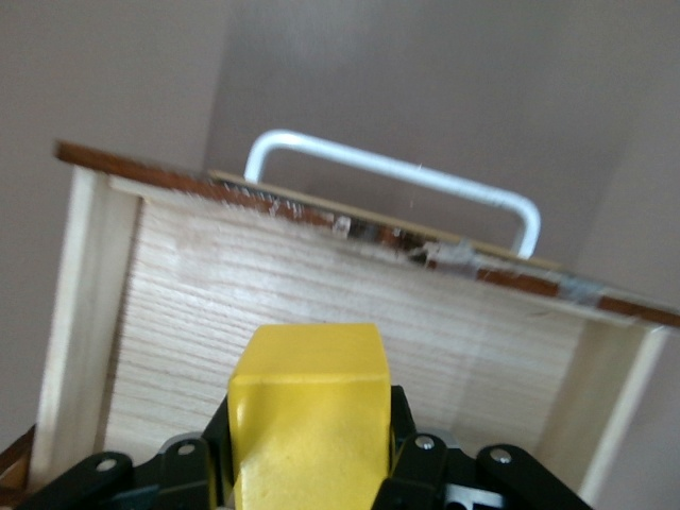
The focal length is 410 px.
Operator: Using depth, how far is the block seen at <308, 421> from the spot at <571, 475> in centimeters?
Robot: 23.6 cm
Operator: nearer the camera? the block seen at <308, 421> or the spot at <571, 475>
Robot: The block seen at <308, 421>
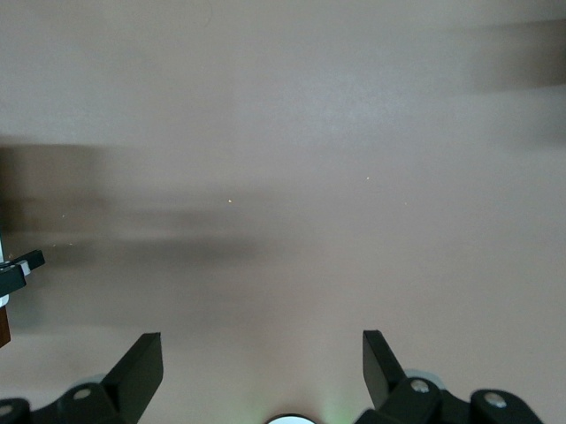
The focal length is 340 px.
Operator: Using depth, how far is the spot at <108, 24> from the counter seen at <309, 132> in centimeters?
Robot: 37.4 cm
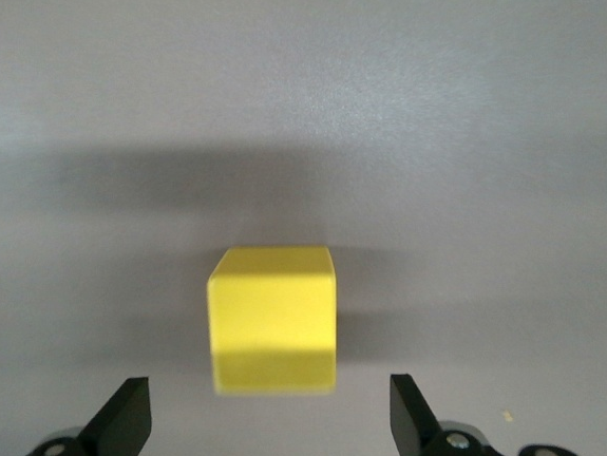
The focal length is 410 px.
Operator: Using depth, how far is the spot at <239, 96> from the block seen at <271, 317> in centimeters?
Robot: 9.9 cm
